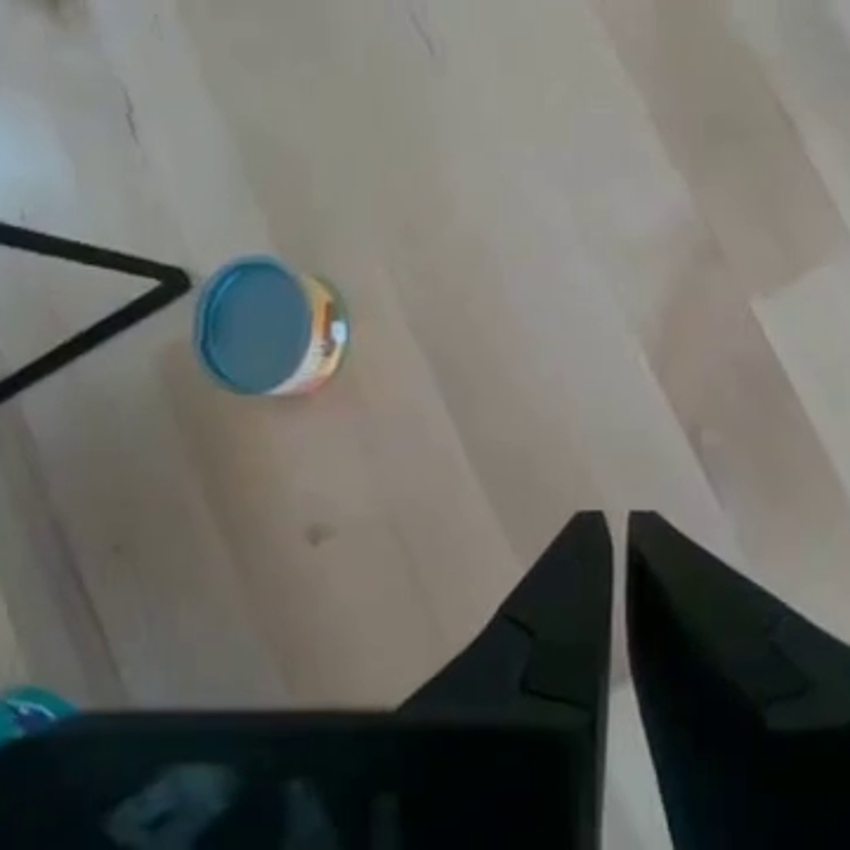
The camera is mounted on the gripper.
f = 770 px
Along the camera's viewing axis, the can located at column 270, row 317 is 14.0 inches out.
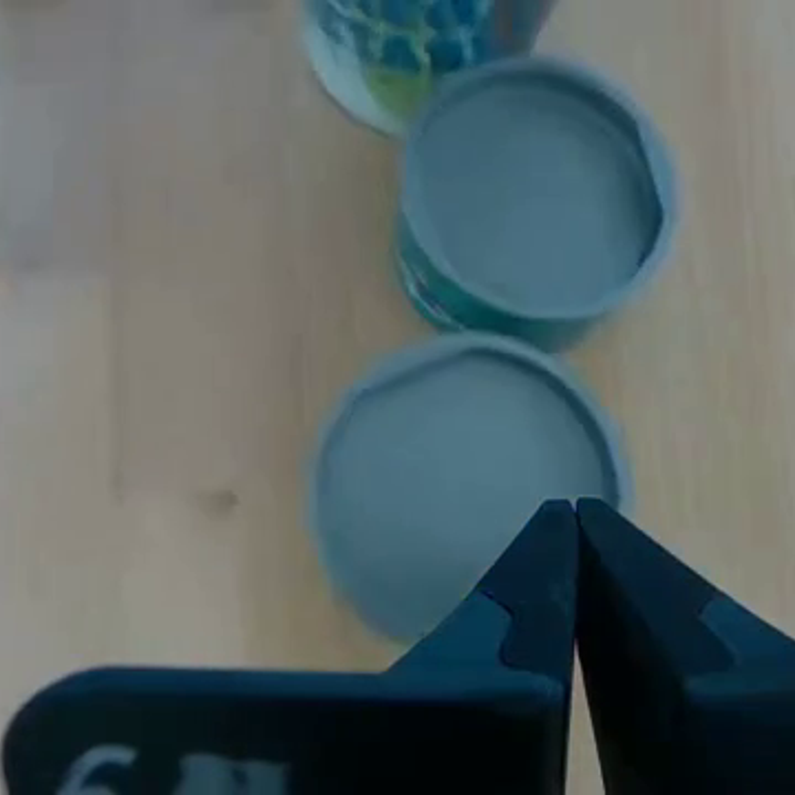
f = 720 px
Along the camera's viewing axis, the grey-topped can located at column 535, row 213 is 6.6 inches out.
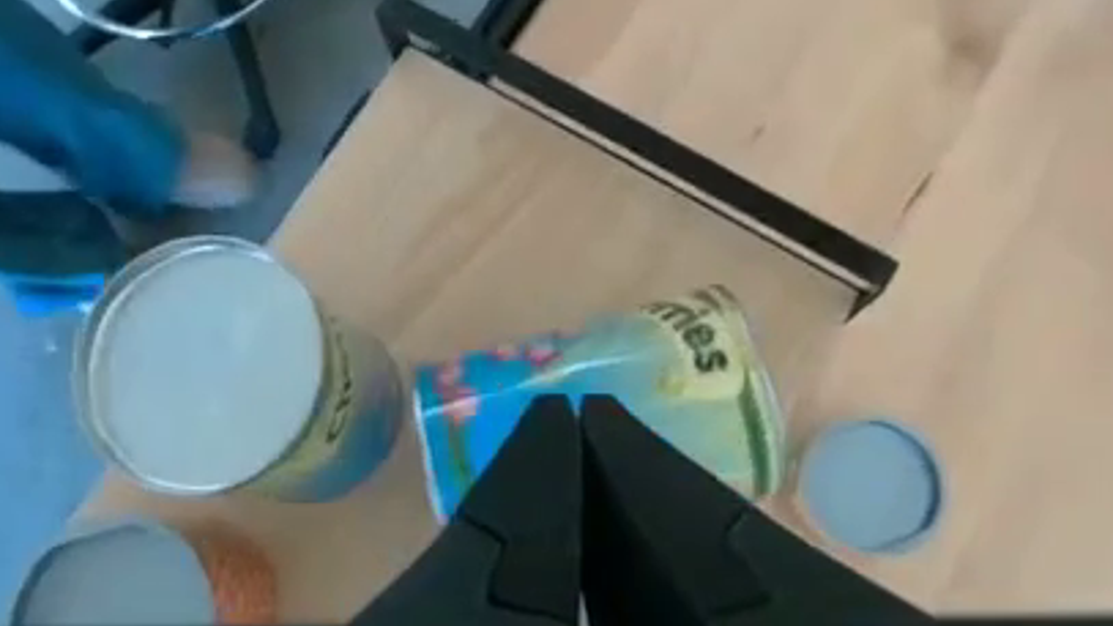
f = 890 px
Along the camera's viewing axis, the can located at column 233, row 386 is 8.9 inches out.
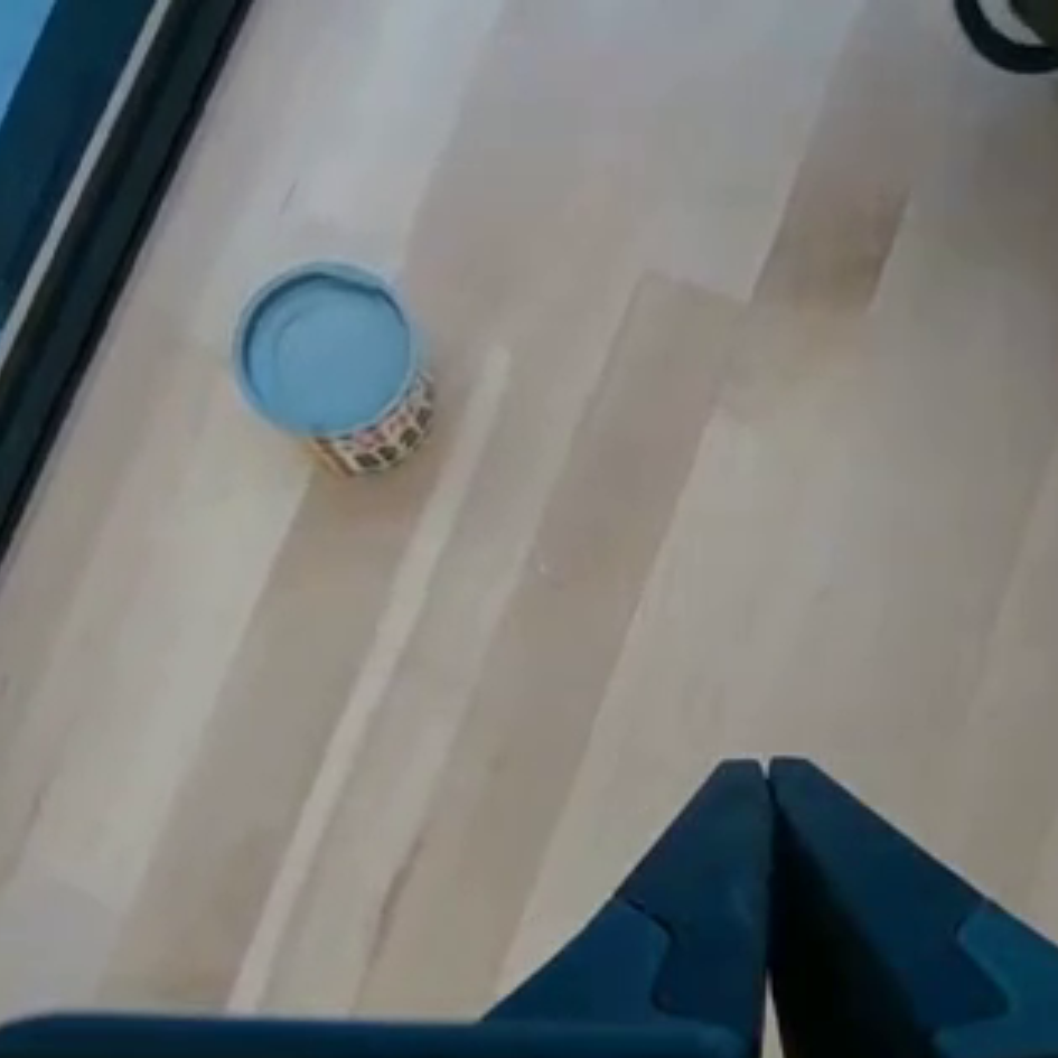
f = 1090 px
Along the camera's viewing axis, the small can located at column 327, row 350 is 15.3 inches out.
